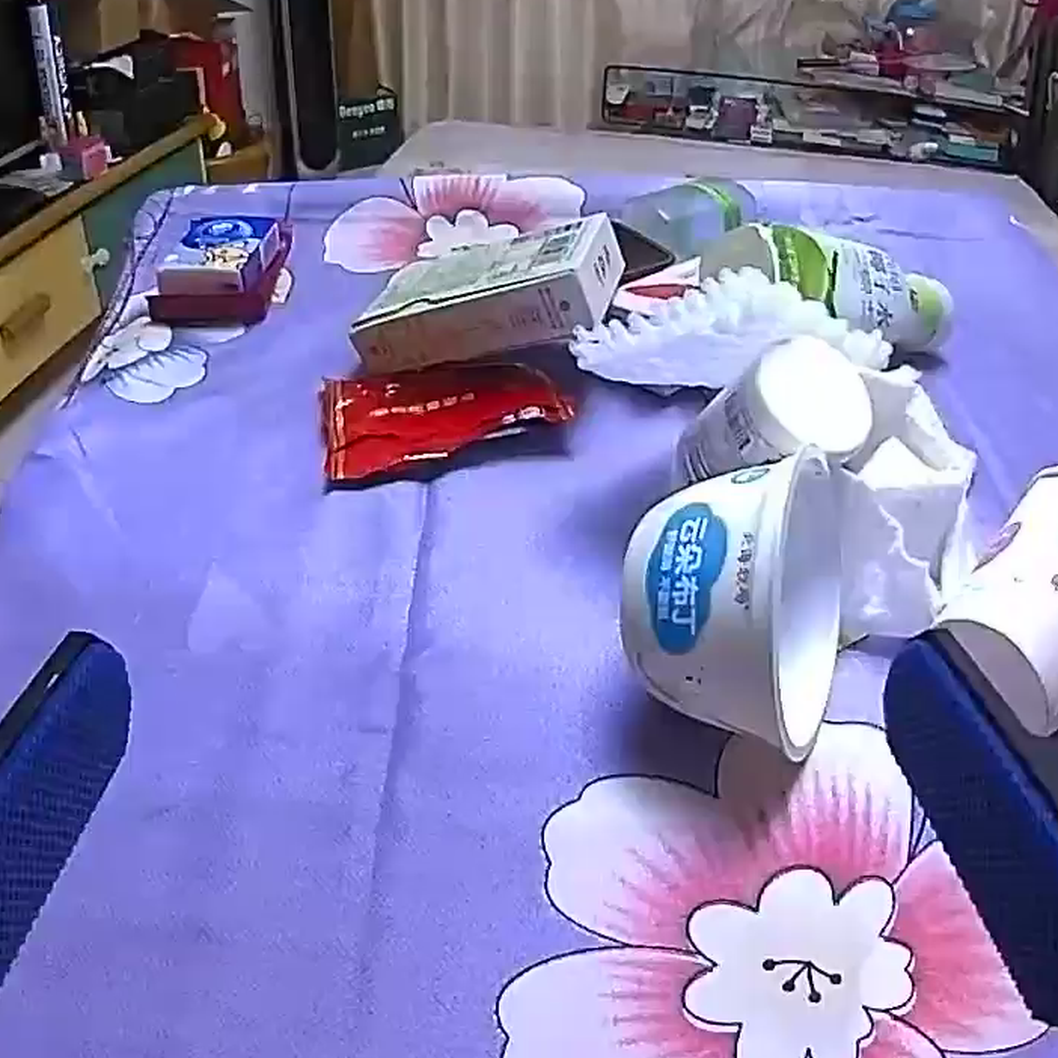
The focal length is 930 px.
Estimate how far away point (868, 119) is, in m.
2.46
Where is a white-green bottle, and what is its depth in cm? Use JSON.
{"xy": [850, 282], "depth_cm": 40.1}
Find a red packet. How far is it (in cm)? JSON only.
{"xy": [443, 421], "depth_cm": 40.6}
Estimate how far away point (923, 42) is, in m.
2.57
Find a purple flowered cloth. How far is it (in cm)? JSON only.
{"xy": [278, 681], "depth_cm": 29.4}
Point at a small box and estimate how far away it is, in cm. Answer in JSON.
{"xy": [225, 267], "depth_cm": 50.0}
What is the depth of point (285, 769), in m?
0.26
